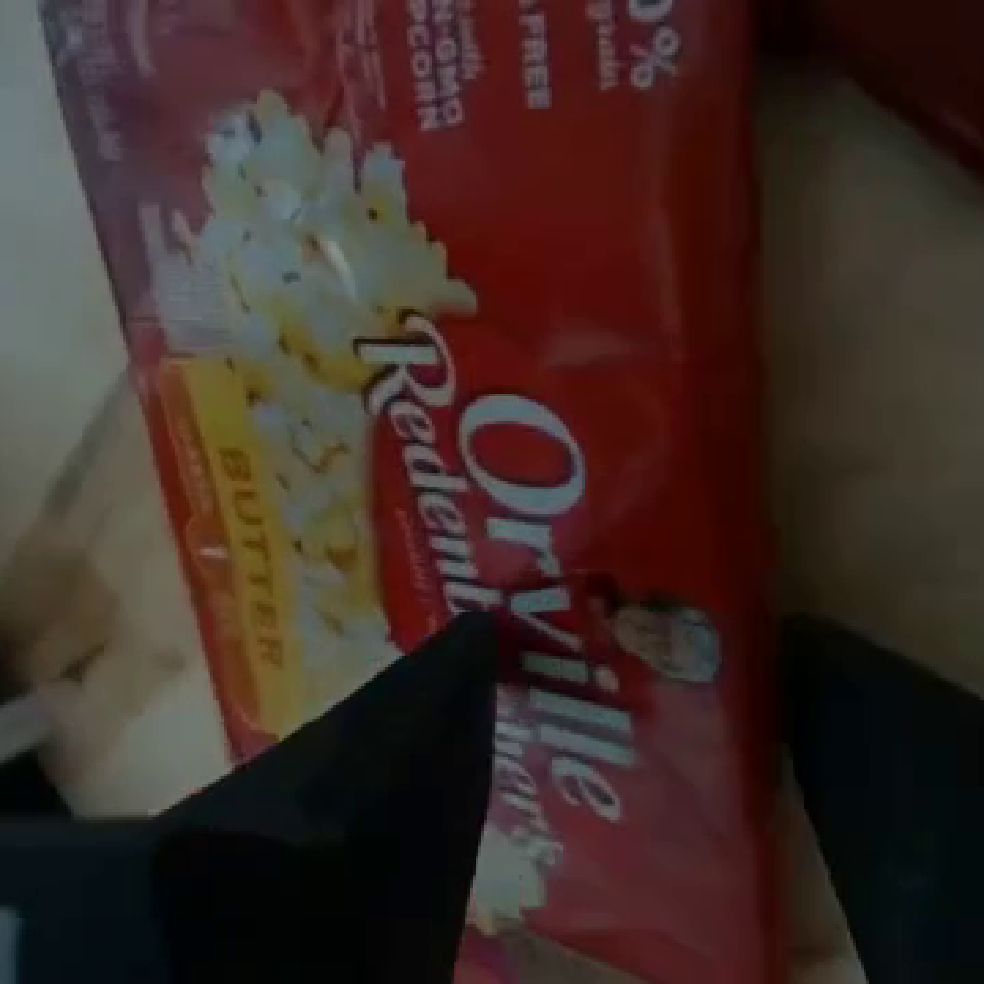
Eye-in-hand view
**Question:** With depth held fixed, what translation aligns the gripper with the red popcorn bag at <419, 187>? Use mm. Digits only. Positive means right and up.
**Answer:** (-26, +54)

